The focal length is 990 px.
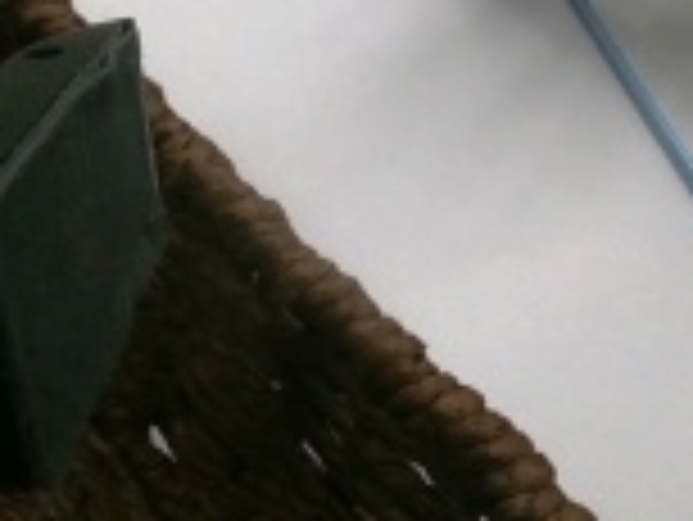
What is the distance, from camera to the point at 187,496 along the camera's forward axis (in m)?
0.226

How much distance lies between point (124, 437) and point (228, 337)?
0.265 ft

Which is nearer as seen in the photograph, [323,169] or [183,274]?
[183,274]

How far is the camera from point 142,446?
231 mm

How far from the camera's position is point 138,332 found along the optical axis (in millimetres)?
195

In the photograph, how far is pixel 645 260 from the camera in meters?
0.303

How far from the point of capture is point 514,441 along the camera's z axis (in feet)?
0.419

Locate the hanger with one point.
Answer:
[654, 129]

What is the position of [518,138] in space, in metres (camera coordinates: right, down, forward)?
(0.056, -0.040, 0.315)

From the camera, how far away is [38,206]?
85 mm

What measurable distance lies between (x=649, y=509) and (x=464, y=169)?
4.42 inches

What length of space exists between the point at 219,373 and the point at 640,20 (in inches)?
9.99

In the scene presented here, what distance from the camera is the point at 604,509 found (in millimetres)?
258

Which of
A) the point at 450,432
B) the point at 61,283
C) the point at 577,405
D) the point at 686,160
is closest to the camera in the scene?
the point at 61,283

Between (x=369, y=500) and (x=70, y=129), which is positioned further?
(x=369, y=500)

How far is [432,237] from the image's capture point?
28.9 centimetres

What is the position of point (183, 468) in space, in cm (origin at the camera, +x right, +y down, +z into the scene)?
(-3.5, 4.5, 22.3)

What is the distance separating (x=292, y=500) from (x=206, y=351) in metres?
0.034
